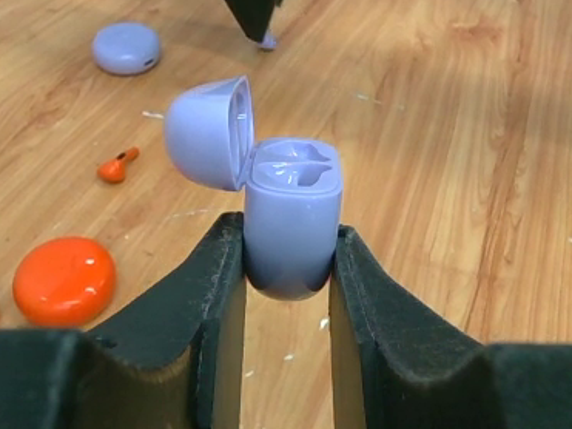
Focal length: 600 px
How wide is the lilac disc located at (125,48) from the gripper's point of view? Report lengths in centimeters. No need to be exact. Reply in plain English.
The true width of the lilac disc located at (125,48) is 5 cm.
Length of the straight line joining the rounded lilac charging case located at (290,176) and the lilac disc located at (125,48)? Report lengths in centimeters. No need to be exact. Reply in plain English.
Taking depth into account, the rounded lilac charging case located at (290,176) and the lilac disc located at (125,48) are 34 cm apart.
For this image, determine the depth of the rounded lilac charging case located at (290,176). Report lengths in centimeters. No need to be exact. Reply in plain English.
The scene depth at the rounded lilac charging case located at (290,176) is 12 cm.
